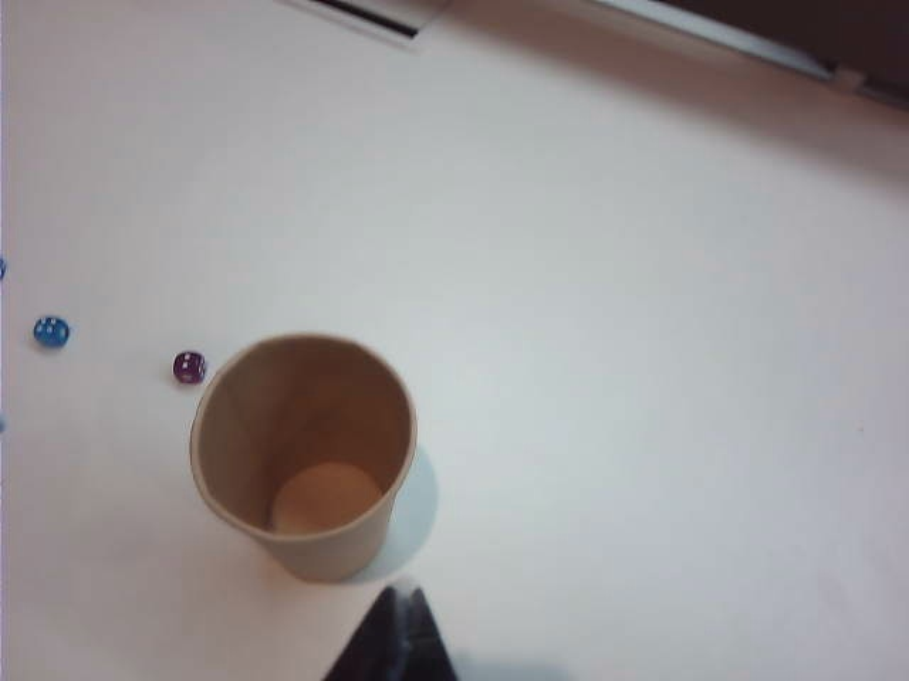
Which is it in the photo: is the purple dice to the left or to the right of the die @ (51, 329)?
Right
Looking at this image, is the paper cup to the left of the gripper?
Yes
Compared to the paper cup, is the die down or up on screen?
Up
